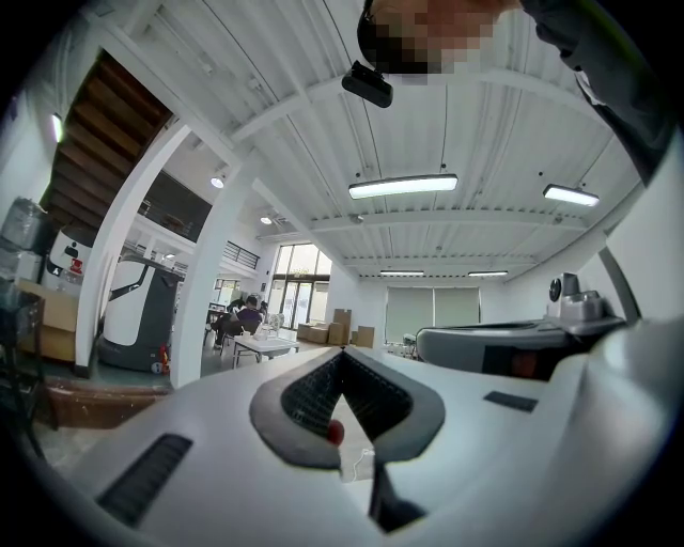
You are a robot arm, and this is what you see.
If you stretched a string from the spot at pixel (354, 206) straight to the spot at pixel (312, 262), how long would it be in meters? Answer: about 3.66 m
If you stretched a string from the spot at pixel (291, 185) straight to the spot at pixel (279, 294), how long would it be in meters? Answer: about 4.66 m
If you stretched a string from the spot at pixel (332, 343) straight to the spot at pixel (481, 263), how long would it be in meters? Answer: about 4.95 m
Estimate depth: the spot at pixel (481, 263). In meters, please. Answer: about 3.31 m
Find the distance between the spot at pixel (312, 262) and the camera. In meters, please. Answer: about 5.80 m
